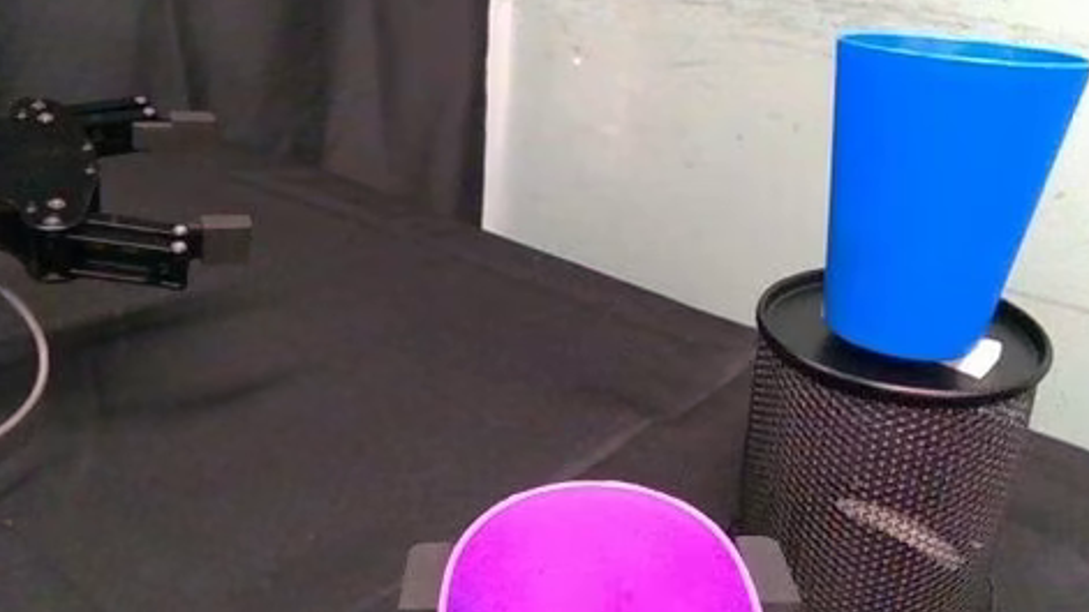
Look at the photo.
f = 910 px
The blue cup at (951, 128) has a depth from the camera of 22 centimeters.
